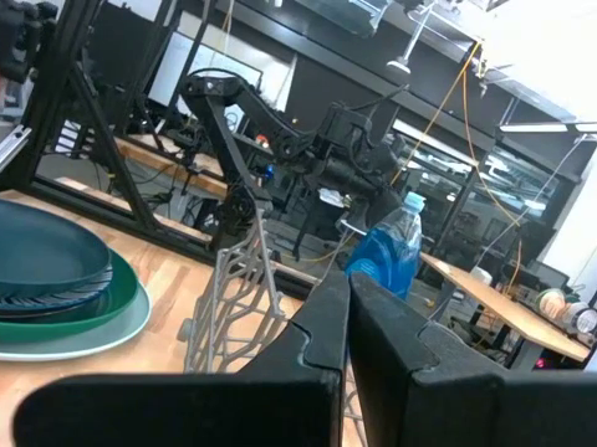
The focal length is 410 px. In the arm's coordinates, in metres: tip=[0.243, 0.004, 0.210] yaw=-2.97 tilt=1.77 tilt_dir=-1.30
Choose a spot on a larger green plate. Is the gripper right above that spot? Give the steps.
Larger green plate: at (46, 328)
Where the gripper would land: below the image
Error right in the image ≈ -0.171 m
Error up in the image ≈ 0.210 m
Image right, in the arm's axes = (cos(yaw), sin(yaw)) = (cos(-2.97), sin(-2.97)) = (-0.985, -0.171)
Image up, in the arm's axes = (-sin(yaw), cos(yaw)) = (0.171, -0.985)
Move = error right * image right + error up * image up = -0.171 * (-0.985, -0.171) + 0.210 * (0.171, -0.985) = (0.204, -0.178) m
New position = tip + move = (0.243, 0.004) + (0.204, -0.178) = (0.447, -0.174) m
Length of the move = sqrt(0.204^2 + (-0.178)^2) = 0.271 m
Lined up (within 0.02 m)? 0.271 >= 0.02, so no
